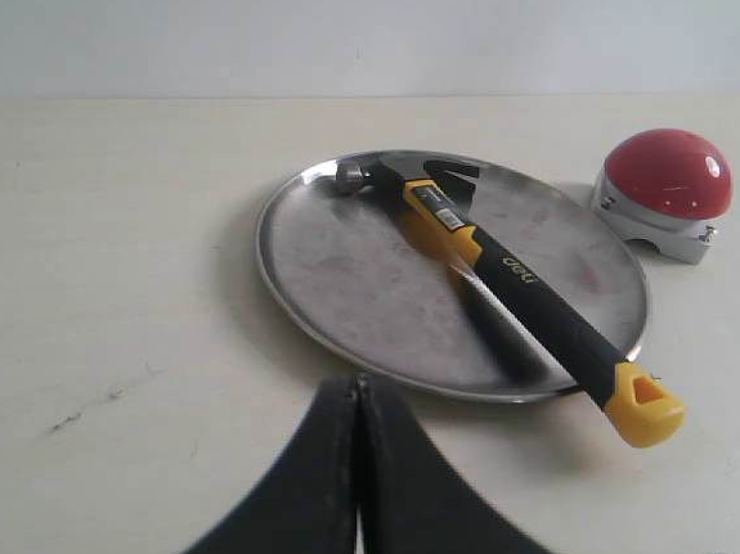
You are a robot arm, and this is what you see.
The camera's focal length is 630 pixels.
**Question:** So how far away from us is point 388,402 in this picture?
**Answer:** That's 10.4 cm.

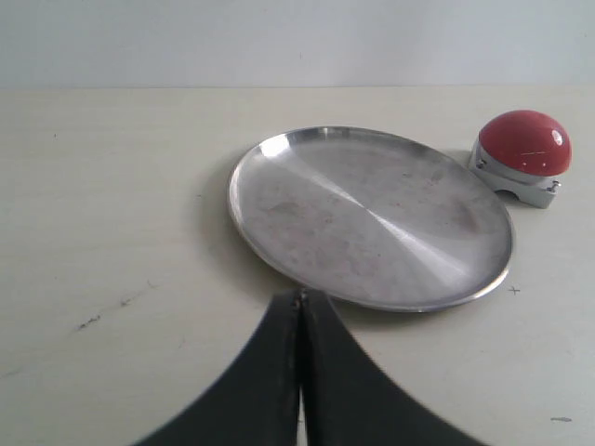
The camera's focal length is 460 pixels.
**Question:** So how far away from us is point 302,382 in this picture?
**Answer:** That's 10.1 cm.

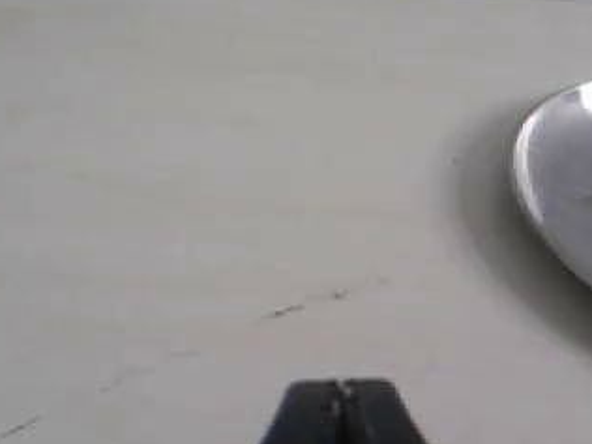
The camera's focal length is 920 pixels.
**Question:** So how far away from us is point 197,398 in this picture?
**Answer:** That's 34.2 cm.

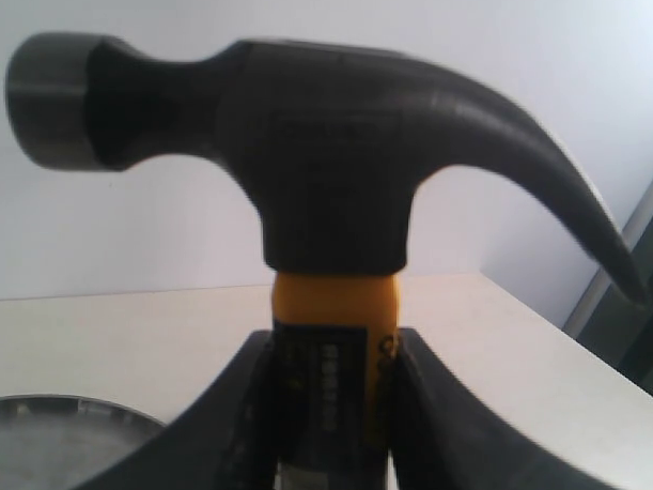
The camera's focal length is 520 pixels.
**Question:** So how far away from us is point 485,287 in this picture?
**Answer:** That's 95.5 cm.

